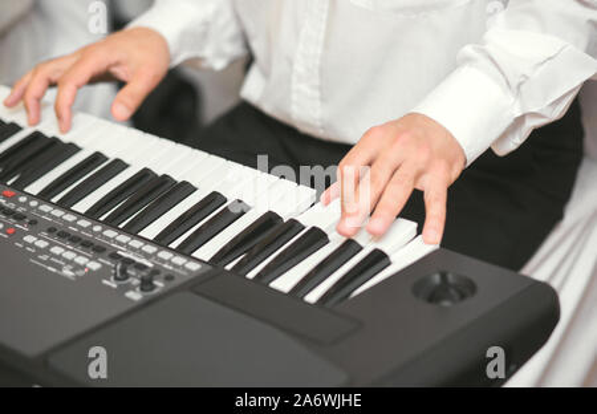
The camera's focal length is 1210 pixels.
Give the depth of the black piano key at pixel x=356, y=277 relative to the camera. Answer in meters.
1.10 m
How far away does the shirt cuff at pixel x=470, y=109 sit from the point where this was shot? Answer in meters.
1.29 m
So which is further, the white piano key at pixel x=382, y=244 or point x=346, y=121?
point x=346, y=121
